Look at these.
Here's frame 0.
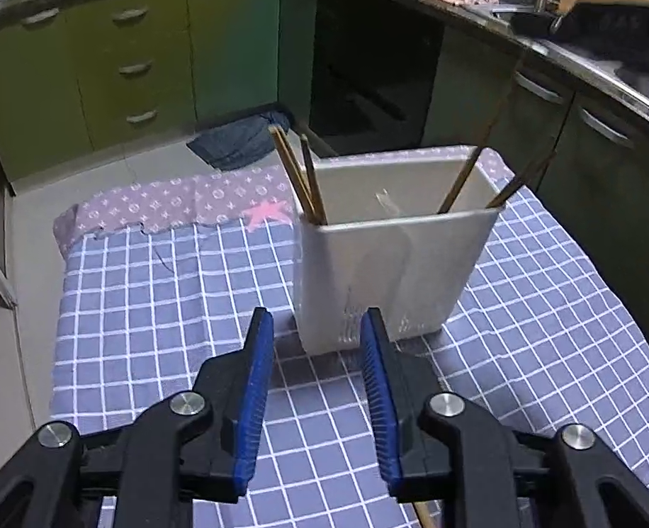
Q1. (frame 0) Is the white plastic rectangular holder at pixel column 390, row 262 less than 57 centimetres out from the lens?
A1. yep

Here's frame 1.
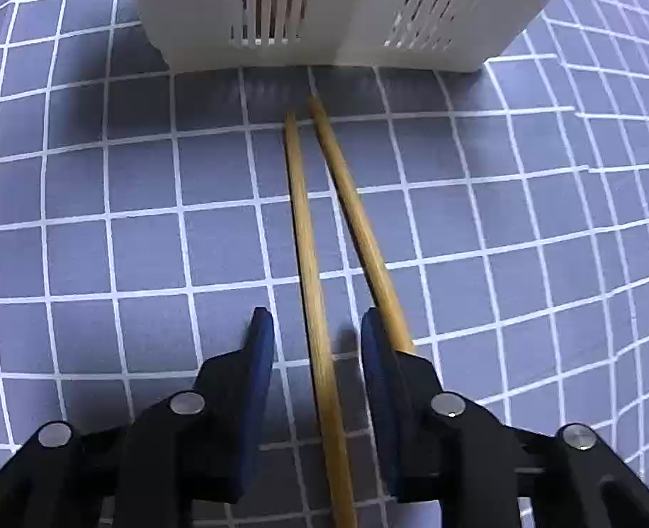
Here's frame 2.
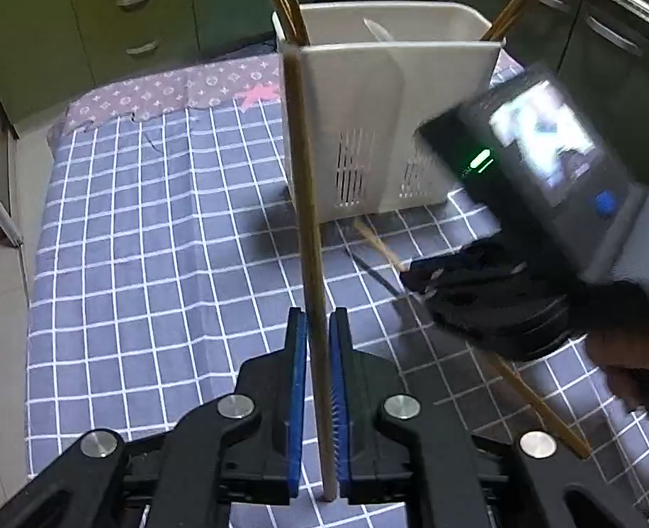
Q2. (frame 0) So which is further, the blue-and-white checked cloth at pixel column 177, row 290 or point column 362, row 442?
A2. the blue-and-white checked cloth at pixel column 177, row 290

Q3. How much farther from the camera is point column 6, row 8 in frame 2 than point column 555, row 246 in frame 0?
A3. 53.1 centimetres

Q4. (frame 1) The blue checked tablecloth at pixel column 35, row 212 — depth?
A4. approx. 13.3 centimetres

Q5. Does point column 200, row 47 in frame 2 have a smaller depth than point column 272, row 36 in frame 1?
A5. nope

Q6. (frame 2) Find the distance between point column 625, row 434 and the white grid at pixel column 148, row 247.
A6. approx. 39.6 centimetres

